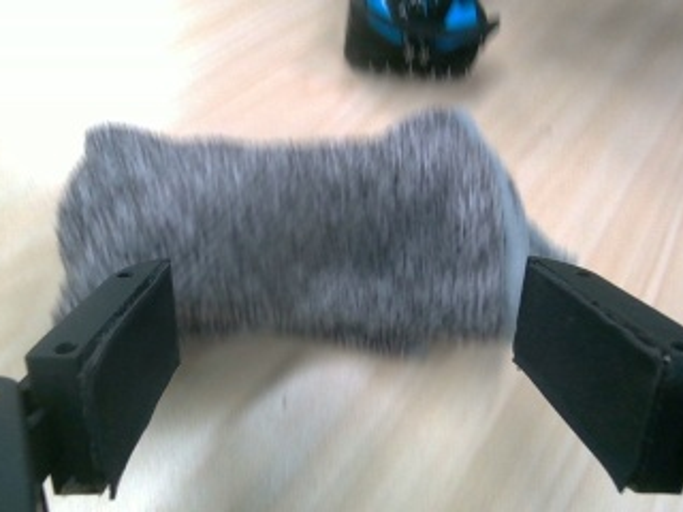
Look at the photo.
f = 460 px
Of the surface at (312, 306) and the surface at (517, 124), the camera is farther from the surface at (517, 124).
In this image, the depth of the grey sock at (297, 229) is roughly 14 cm.
Relative to the camera, the surface at (654, 451) sits at a depth of 7 cm.
Behind the surface at (165, 400), at a greater camera distance, sits the surface at (16, 131), by 5 cm.
distance from the grey sock at (297, 229) to the surface at (16, 131) is roughly 14 cm
The camera's distance to the surface at (3, 122) comes out to 19 cm.
The surface at (69, 167) has a depth from the camera of 18 cm.
